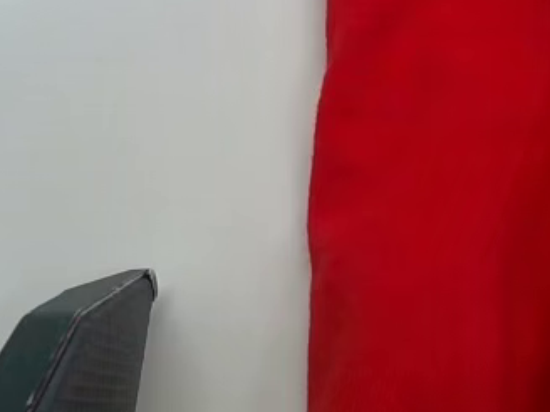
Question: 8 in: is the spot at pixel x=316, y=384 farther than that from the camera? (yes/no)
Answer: No

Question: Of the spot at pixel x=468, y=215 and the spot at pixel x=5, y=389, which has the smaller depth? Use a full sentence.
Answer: Of the spot at pixel x=468, y=215 and the spot at pixel x=5, y=389, the camera is closer to the spot at pixel x=5, y=389.

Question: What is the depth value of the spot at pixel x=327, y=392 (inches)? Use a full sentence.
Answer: The spot at pixel x=327, y=392 lies at roughly 3.4 in from the camera.

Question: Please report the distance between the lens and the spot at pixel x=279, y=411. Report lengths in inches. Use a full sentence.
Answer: The spot at pixel x=279, y=411 is at a depth of 3.7 in.

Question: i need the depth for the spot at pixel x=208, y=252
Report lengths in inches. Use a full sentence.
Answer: The image puts the spot at pixel x=208, y=252 at a depth of 4.2 in.

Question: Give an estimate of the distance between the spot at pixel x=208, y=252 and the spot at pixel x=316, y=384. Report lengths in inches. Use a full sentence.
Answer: From the spot at pixel x=208, y=252 to the spot at pixel x=316, y=384 it is 1.1 in.

